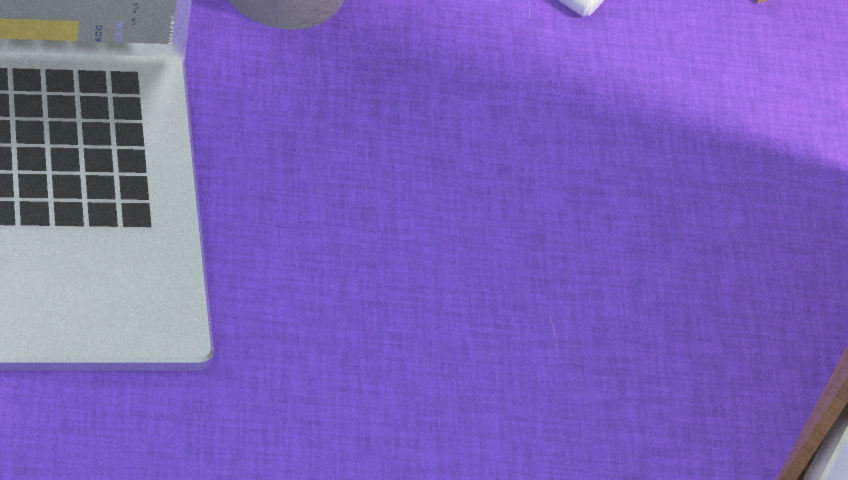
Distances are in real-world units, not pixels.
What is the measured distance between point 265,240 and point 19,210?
5.57 inches

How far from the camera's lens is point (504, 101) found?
1.563 meters

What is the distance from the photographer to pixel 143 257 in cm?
142.5

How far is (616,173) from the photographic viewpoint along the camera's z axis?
1.548m

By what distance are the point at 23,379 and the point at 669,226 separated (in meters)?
0.405

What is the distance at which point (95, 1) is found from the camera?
1.479 meters

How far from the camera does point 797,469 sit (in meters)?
1.377

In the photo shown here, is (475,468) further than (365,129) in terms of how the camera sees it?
No

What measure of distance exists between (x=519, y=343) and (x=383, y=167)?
13.9 centimetres

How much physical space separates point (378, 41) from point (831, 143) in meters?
0.292

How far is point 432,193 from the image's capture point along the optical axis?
59.43 inches

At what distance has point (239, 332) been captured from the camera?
4.671ft

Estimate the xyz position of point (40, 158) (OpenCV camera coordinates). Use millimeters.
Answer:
(-218, -46, 1448)

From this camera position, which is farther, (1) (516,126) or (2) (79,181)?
(1) (516,126)

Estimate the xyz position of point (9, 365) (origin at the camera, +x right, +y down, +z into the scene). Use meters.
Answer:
(-0.223, 0.067, 1.372)

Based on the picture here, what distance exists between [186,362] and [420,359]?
13.6cm

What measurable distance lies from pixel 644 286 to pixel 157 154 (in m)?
0.295

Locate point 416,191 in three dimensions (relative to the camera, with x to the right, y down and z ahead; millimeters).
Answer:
(-4, -29, 1508)

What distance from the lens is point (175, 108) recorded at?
1.490m

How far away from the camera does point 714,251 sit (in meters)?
1.530
